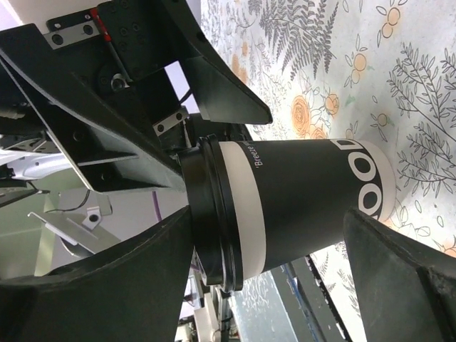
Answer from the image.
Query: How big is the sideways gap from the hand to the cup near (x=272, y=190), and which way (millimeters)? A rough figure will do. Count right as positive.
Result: 1
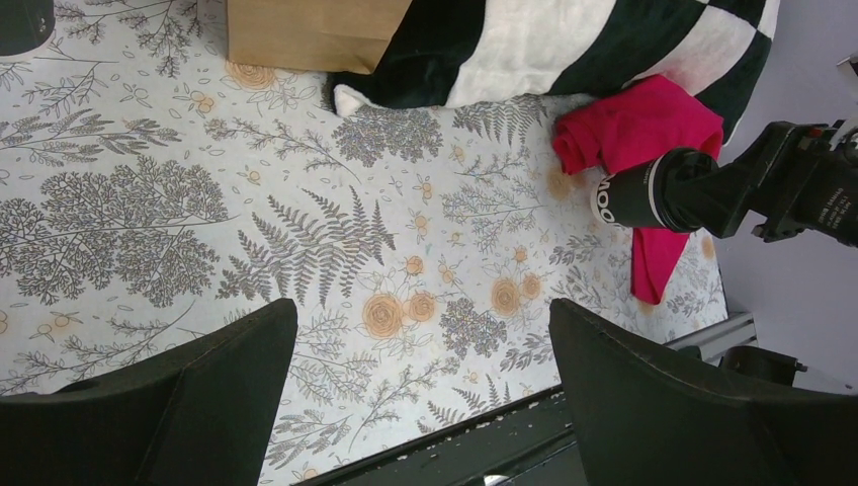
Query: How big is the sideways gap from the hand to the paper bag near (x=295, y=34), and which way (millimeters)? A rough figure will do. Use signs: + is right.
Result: -99
